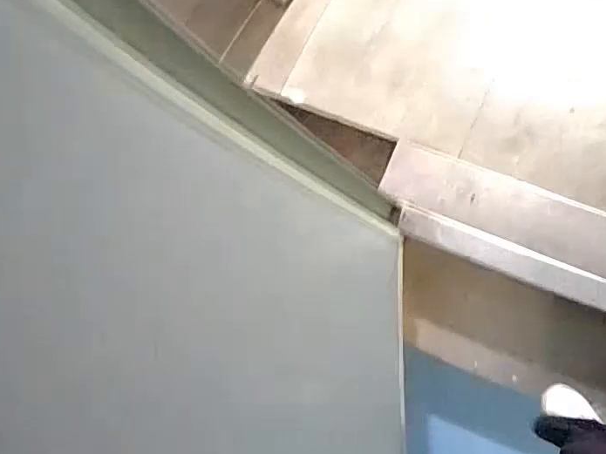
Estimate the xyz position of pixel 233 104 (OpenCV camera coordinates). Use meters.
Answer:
(-0.107, -0.168, 0.761)

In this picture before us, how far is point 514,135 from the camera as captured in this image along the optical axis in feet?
3.776

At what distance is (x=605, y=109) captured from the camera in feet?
3.468

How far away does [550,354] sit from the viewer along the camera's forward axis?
3.830 ft

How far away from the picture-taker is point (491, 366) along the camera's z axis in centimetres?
124.4

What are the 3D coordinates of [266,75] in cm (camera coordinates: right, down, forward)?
(-12.3, -42.4, 152.8)

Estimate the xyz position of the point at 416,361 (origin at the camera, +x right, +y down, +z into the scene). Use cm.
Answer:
(28.1, 35.3, 136.0)

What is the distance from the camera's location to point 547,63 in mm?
1135

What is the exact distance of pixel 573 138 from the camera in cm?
108.6

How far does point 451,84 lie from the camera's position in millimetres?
1252

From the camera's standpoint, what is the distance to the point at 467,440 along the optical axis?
52.11 inches

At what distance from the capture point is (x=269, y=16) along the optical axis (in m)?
1.739
